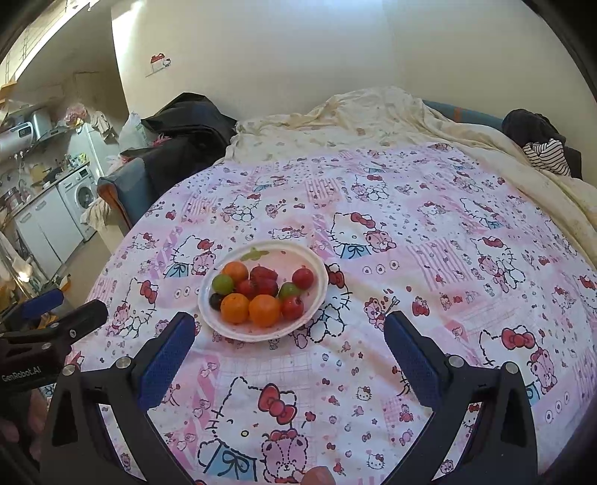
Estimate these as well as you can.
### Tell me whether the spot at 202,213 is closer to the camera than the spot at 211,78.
Yes.

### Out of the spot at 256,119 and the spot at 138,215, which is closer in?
spot at 138,215

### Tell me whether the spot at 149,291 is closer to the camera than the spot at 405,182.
Yes.

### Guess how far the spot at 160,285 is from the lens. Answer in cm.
36.9

